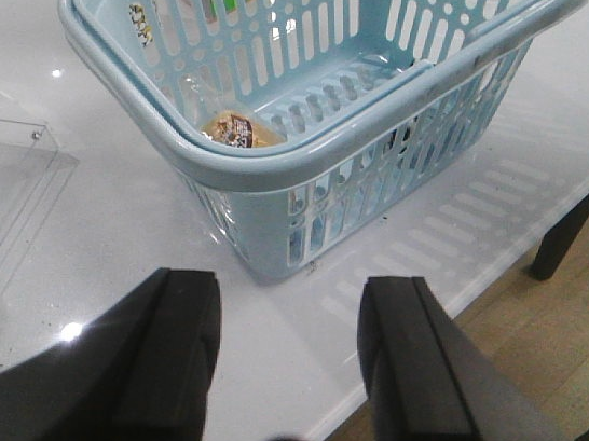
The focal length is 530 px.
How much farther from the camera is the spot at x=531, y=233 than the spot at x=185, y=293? 32.9 centimetres
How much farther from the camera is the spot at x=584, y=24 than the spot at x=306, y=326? 17.2 centimetres
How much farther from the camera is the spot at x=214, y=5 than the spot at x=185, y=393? 33.3 centimetres
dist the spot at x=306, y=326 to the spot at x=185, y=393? 32.5 centimetres
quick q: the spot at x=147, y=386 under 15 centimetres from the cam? yes
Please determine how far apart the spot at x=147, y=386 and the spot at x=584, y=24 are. 64.4 centimetres
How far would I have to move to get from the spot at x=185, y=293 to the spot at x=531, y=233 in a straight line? 39.3 centimetres
